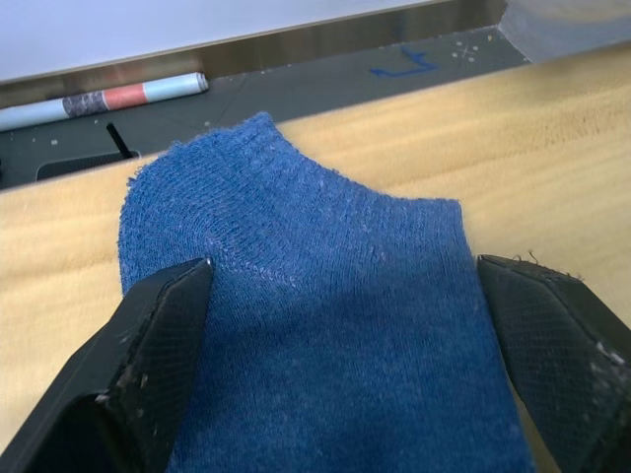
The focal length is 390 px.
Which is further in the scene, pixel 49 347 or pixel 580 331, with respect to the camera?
pixel 49 347

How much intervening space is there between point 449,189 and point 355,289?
0.051m

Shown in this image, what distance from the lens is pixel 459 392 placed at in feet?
0.288

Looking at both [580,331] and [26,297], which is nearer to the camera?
[580,331]

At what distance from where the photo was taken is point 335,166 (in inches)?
5.29

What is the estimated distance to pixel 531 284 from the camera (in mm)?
79

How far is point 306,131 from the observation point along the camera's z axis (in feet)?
0.461

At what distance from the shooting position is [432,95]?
14.6cm

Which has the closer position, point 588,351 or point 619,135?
point 588,351

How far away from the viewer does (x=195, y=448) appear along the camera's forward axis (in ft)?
0.275

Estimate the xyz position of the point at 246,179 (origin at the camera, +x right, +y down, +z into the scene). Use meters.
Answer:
(-0.020, -0.016, 0.117)

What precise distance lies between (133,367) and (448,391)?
0.220ft

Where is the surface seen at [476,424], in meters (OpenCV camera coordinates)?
(0.036, 0.043, 0.085)

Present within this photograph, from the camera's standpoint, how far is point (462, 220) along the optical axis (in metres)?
0.119

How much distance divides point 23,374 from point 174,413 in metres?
0.063

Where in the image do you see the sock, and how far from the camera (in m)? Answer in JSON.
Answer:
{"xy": [315, 297], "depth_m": 0.100}

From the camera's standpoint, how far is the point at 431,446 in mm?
84

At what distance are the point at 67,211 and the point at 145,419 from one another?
0.306 feet
